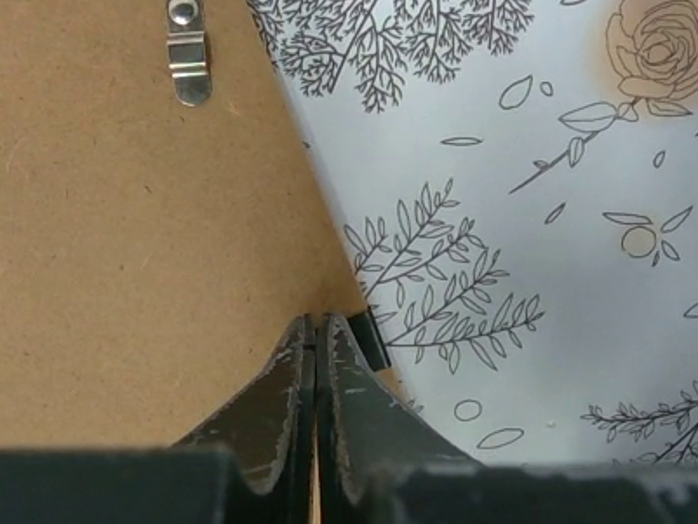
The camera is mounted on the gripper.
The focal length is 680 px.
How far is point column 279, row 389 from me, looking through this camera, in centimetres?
10.2 cm
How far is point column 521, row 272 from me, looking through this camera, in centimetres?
15.7 cm
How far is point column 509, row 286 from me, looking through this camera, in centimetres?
15.7 cm
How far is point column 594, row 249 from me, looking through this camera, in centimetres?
15.6 cm
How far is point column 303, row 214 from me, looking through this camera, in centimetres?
15.1 cm
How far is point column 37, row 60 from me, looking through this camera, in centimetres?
13.9 cm
